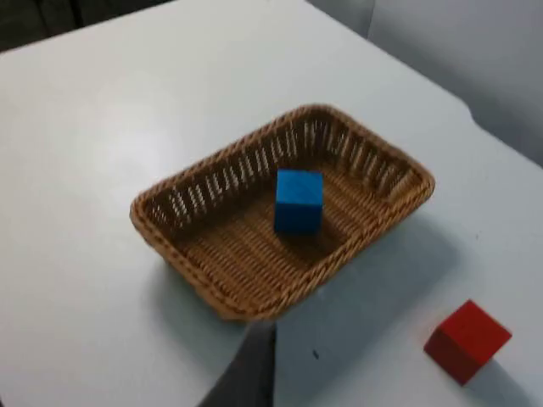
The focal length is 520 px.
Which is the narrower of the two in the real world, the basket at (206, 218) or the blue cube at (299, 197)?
the blue cube

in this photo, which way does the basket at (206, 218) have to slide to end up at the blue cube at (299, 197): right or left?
right

